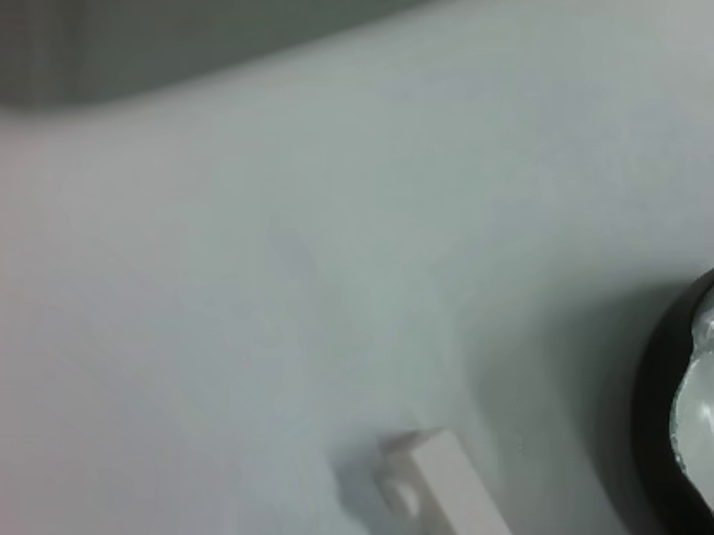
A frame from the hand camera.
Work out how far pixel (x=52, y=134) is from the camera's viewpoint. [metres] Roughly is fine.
0.20 metres

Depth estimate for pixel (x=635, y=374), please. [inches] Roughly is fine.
9 inches

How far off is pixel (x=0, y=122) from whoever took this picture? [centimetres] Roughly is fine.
19 centimetres

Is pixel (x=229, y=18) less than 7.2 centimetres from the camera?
no

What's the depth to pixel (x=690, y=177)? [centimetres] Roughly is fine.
24 centimetres

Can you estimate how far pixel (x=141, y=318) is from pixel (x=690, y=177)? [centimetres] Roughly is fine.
13 centimetres

